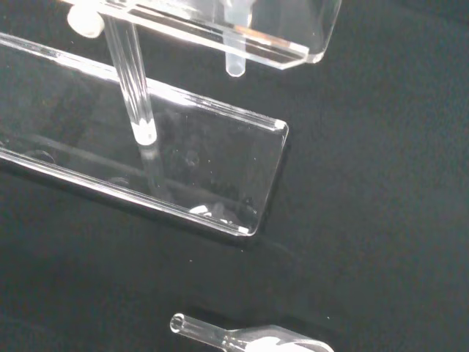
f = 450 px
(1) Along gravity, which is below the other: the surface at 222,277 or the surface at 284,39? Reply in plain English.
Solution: The surface at 222,277 is lower.
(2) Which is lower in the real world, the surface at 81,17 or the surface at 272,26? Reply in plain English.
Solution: The surface at 81,17 is lower.
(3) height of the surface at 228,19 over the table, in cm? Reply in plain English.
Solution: It's 18.1 cm up.
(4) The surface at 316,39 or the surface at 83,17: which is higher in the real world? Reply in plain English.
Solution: It's the surface at 316,39.
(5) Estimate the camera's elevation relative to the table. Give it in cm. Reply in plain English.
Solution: The camera is at 30.3 cm.
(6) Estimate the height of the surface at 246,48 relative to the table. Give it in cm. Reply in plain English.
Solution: Its height is 17.8 cm.
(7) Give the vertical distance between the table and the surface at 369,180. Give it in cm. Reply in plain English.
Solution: Its height is 0.0 cm.
